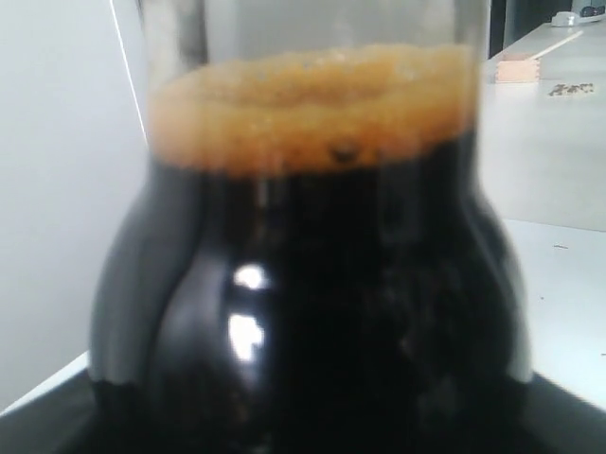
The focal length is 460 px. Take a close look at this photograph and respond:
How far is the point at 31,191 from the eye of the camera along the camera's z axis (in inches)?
29.68

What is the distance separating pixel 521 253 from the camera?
0.50 metres

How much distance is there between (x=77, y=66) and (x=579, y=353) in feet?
2.62

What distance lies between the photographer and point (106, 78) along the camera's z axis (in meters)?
0.82

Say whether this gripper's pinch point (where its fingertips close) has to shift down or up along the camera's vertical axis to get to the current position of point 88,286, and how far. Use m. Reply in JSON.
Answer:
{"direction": "down", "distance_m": 0.115}

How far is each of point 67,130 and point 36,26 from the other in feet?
0.54

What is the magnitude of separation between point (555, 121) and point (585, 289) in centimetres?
63.7

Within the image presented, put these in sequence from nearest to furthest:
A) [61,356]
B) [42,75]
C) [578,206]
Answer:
[578,206] → [42,75] → [61,356]

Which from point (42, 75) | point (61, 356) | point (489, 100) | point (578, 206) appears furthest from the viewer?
point (489, 100)

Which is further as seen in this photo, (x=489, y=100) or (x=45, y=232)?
(x=489, y=100)

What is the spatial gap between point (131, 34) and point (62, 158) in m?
0.26

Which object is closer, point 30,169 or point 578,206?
point 578,206

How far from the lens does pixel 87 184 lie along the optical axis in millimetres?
829

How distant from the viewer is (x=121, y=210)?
35.13 inches

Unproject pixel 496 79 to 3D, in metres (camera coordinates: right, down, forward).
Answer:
(0.572, -0.371, 1.379)

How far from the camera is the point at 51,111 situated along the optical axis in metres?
0.76

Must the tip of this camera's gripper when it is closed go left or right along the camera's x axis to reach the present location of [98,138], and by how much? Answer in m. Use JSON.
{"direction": "left", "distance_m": 0.362}

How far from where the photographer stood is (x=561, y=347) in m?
0.37

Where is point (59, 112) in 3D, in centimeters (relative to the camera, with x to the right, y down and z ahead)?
(-39.6, -15.4, 76.8)

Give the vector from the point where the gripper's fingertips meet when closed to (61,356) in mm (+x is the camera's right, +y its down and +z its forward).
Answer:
(-430, 235, 719)

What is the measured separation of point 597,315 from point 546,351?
71 mm

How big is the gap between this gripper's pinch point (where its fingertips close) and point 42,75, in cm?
77.7

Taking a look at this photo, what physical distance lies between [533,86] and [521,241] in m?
0.91

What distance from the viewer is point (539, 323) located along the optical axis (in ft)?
1.32

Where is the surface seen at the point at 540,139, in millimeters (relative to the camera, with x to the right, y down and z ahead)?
(439, -123, 866)

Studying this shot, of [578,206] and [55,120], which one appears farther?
[55,120]

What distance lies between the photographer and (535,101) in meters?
1.12
